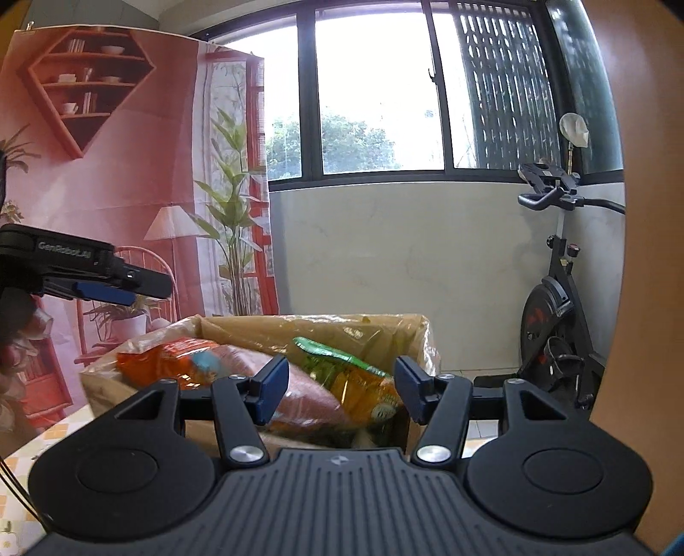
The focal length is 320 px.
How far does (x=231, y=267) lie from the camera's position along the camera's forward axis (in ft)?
4.148

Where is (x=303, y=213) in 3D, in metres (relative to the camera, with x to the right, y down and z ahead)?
(-0.189, -0.357, 1.578)

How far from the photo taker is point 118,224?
87.3 cm

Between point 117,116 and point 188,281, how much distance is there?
68.6 centimetres

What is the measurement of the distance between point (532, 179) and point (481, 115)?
656 millimetres

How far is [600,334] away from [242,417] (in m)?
1.464

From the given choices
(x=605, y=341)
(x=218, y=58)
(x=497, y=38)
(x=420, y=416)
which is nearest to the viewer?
(x=420, y=416)

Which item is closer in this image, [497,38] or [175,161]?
[175,161]

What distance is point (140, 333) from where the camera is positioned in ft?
3.161

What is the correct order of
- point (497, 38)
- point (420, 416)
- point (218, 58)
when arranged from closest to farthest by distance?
point (420, 416) < point (218, 58) < point (497, 38)

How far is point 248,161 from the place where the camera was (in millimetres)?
1278

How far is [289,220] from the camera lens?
5.246 feet

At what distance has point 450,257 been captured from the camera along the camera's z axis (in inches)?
58.15

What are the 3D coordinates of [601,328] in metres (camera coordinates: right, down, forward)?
(1.092, 0.186, 1.001)

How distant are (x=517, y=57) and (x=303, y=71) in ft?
4.204

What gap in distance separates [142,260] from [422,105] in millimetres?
1519

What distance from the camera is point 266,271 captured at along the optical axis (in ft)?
4.637

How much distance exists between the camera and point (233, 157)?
47.88 inches

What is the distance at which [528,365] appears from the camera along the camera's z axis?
1193 mm

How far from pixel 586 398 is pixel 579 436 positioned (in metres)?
1.023

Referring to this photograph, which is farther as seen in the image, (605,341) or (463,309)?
(463,309)

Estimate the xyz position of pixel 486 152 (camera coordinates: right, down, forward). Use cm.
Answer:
(77.8, -70.6, 147.8)

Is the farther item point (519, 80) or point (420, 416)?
point (519, 80)
